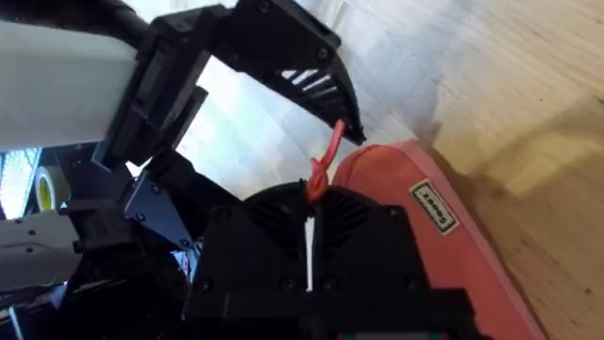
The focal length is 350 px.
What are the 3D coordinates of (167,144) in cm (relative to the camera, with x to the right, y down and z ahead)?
(-9.2, -1.3, 22.9)

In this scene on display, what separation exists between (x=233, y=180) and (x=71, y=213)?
18.5cm

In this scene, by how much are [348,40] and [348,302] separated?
269 mm

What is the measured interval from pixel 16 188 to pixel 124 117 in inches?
36.24

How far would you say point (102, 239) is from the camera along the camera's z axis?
0.397m

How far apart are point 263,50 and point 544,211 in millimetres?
217

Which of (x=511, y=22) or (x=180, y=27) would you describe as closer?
(x=180, y=27)

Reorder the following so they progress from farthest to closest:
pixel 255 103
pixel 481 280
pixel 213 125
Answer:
pixel 213 125
pixel 255 103
pixel 481 280

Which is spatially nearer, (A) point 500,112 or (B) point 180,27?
(B) point 180,27

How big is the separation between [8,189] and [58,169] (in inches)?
13.75

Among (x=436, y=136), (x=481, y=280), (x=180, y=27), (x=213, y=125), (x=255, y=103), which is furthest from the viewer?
(x=213, y=125)

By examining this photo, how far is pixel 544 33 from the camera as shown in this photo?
233 millimetres

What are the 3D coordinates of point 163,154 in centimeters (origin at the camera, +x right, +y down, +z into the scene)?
(-9.5, -0.7, 23.0)

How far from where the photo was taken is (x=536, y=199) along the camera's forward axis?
0.241 meters

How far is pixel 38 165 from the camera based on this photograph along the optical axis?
0.746 metres

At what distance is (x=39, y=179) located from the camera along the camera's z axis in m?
0.734

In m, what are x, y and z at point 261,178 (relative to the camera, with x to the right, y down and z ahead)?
(-0.050, 0.016, 0.392)

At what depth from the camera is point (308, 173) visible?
0.353m

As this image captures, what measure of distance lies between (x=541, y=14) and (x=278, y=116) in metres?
0.241

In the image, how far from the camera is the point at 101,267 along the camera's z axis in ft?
1.325

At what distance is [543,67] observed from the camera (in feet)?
0.770

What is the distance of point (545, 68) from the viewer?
9.20 inches

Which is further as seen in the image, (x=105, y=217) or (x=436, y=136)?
(x=105, y=217)
